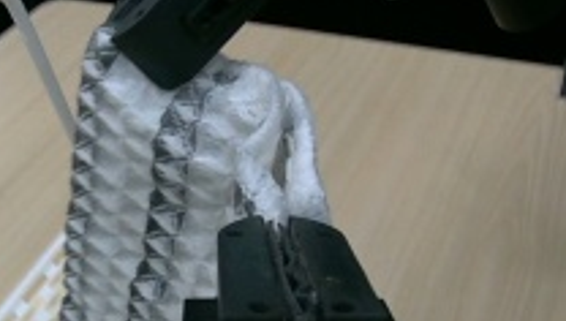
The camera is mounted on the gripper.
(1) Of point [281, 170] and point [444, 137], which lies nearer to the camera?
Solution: point [281, 170]
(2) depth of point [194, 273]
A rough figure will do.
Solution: 169 mm
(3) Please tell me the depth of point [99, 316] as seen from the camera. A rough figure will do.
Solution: 183 mm
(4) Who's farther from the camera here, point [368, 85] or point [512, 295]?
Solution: point [368, 85]
